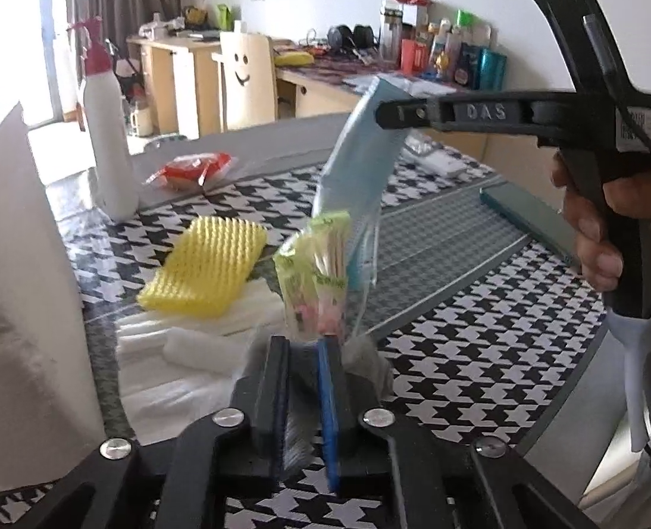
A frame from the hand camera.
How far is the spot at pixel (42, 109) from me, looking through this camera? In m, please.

Close to 2.585 m.

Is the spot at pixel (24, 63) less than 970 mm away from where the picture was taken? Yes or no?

no

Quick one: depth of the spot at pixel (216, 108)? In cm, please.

The spot at pixel (216, 108) sits about 168.7 cm away.

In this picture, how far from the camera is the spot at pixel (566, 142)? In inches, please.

4.7 in.

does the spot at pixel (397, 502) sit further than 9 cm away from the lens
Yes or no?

no

